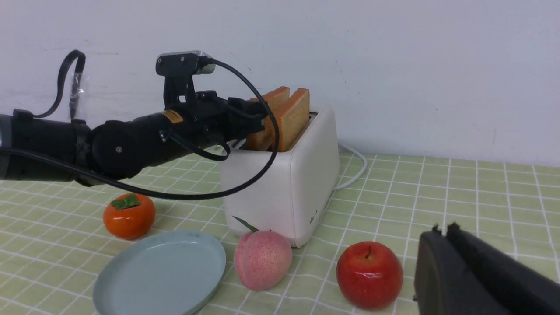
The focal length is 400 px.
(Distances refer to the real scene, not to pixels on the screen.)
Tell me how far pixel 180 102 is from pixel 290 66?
403 mm

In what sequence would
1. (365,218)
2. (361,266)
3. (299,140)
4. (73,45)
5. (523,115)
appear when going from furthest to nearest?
1. (73,45)
2. (523,115)
3. (365,218)
4. (299,140)
5. (361,266)

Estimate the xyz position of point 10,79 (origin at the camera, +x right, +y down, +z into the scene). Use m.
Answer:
(-0.827, -0.252, 1.181)

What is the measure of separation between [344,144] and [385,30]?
0.836ft

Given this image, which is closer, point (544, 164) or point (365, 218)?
point (365, 218)

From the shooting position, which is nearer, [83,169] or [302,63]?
[83,169]

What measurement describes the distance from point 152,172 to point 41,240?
10.11 inches

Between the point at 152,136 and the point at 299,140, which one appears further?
the point at 299,140

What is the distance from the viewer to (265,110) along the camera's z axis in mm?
521

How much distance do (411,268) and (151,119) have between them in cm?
39.2

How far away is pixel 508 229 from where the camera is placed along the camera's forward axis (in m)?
0.596

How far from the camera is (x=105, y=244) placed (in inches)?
26.84

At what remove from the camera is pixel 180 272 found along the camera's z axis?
58.9 centimetres

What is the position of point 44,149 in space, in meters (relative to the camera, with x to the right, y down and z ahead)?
(-0.223, -0.014, 0.365)

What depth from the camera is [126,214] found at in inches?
25.82

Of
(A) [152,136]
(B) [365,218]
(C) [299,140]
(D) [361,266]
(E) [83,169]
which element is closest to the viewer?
(E) [83,169]

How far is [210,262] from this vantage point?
596mm

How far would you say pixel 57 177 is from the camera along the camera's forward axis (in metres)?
0.381

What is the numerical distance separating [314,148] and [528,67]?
1.335 feet

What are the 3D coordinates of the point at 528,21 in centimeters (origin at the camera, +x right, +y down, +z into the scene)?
(38.8, -23.2, 64.3)

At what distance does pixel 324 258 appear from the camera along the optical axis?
58.5 cm

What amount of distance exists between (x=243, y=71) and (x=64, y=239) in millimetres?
484

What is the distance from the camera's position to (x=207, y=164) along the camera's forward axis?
90.2 centimetres
